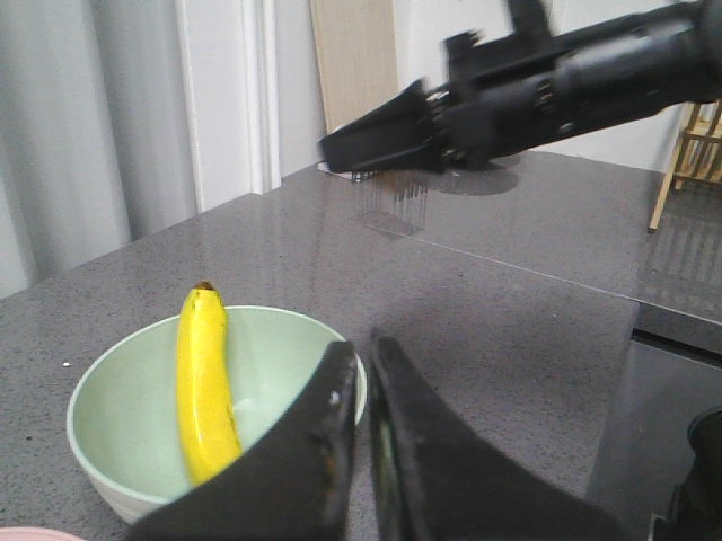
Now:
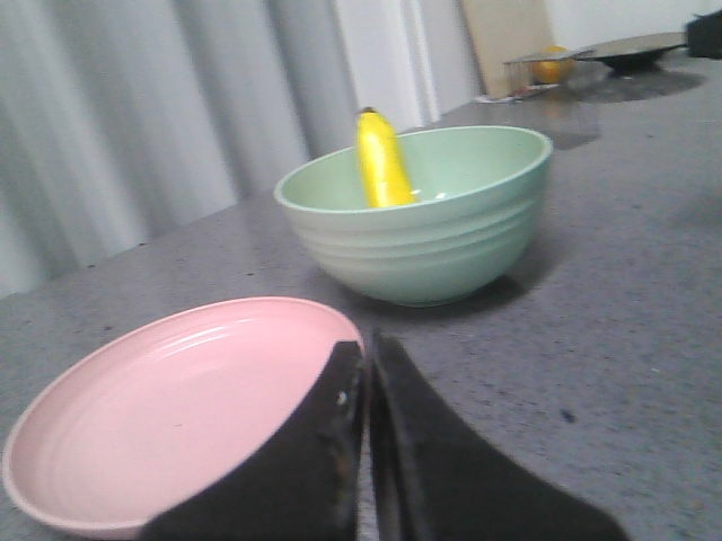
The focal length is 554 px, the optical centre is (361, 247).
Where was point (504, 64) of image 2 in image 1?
hidden
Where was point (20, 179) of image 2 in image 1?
out of view
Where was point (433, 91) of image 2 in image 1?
[276, 158]
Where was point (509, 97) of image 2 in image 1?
[349, 174]
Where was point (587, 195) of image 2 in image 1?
hidden
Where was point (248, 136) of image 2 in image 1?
[55, 204]
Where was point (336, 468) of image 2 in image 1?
on the gripper
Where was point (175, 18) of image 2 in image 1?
out of view
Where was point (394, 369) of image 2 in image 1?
on the gripper
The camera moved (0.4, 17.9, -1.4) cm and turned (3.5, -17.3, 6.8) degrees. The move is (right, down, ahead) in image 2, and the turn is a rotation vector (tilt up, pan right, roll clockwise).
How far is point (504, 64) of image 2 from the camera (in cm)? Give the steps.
Match in image 1: hidden, so can't triangulate
Depth by eye: about 102.5 cm
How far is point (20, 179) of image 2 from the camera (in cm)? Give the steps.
Match in image 1: out of view, so can't triangulate
Depth by eye: about 61.1 cm
